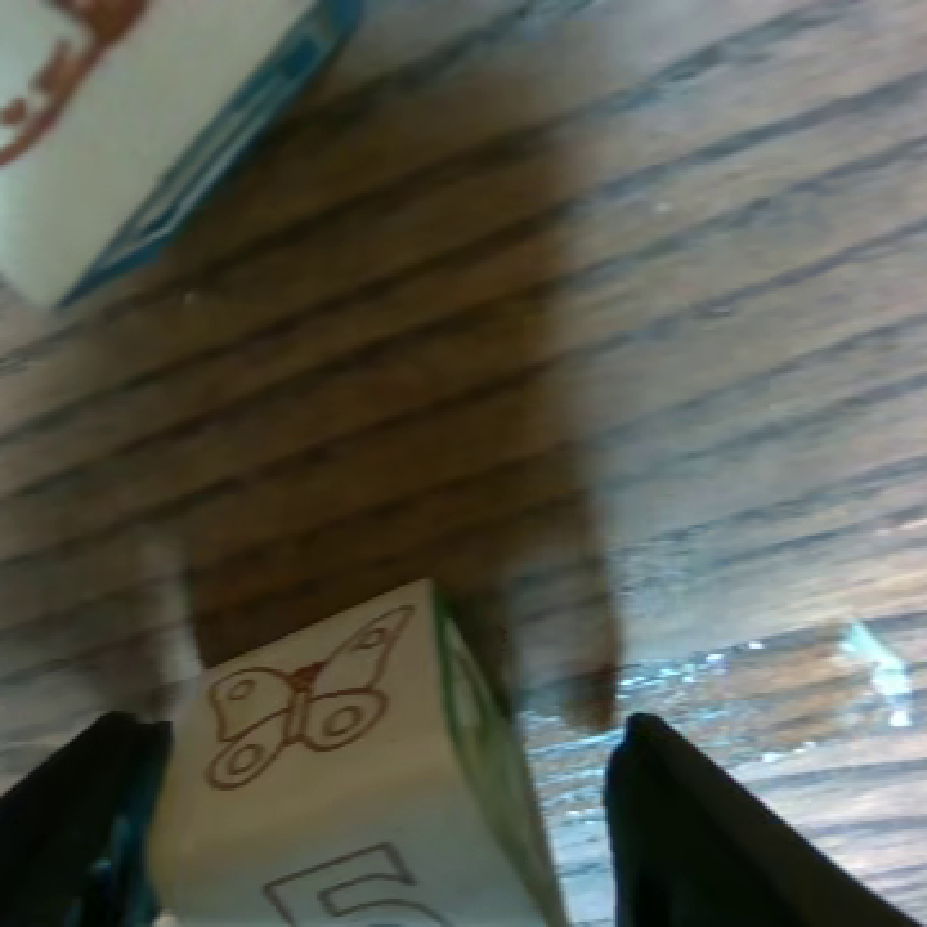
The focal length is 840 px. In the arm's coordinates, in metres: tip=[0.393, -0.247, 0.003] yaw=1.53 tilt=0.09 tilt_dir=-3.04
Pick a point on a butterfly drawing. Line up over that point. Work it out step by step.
Butterfly drawing: at (315, 706)
Where the gripper would land: (352, 761)
Error right in the picture ≈ -0.004 m
Error up in the picture ≈ 0.013 m
Picture right, in the arm's axes = (cos(yaw), sin(yaw)) = (cos(1.53), sin(1.53)) = (0.041, 0.999)
Picture up, in the arm's axes = (-sin(yaw), cos(yaw)) = (-0.999, 0.041)
Move = error right × picture right + error up × picture up = -0.004 × (0.041, 0.999) + 0.013 × (-0.999, 0.041) = (-0.013, -0.003) m
Target = tip + move = (0.393, -0.247) + (-0.013, -0.003) = (0.380, -0.250) m
Distance to move = √((-0.013)² + (-0.003)²) = 0.013 m
Already lined up (within 0.02 m)? 0.013 < 0.02, so yes
